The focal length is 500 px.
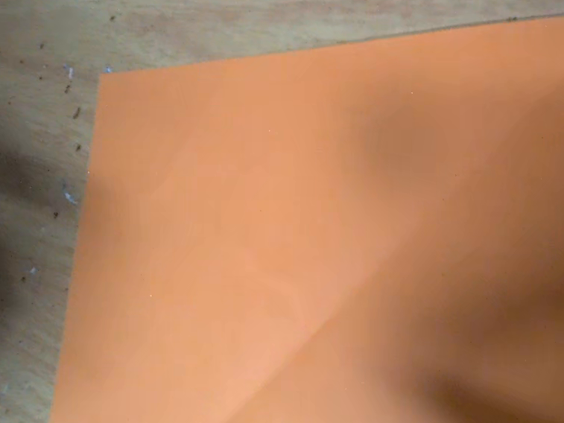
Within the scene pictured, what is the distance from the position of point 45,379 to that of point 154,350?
5.3 centimetres

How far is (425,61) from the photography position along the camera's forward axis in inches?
5.61

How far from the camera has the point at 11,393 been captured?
0.699 feet

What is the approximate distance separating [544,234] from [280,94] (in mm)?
93

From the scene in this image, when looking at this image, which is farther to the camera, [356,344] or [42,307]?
[42,307]

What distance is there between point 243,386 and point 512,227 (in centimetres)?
9.2

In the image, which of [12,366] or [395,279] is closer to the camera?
[395,279]

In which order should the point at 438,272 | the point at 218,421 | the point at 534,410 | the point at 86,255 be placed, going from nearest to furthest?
the point at 534,410 → the point at 438,272 → the point at 218,421 → the point at 86,255

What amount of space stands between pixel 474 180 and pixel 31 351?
175 mm

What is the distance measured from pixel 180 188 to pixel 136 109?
3.7cm

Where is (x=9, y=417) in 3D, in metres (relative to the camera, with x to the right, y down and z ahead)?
(-0.099, 0.074, 0.211)

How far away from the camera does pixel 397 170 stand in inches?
5.54

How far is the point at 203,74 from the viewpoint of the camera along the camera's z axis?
0.620ft

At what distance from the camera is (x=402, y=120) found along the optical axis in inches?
5.64

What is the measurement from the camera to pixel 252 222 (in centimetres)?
16.6

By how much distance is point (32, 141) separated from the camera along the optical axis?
0.768 ft

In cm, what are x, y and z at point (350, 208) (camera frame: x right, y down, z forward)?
(2.1, 0.0, 14.7)

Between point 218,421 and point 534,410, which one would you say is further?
point 218,421

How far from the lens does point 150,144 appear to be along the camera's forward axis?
0.645 ft

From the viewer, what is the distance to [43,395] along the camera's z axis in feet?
0.668

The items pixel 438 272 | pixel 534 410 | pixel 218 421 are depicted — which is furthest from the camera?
pixel 218 421

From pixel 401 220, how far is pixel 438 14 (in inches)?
2.24

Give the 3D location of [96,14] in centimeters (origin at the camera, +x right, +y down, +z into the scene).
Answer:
(-6.8, -7.1, 22.7)
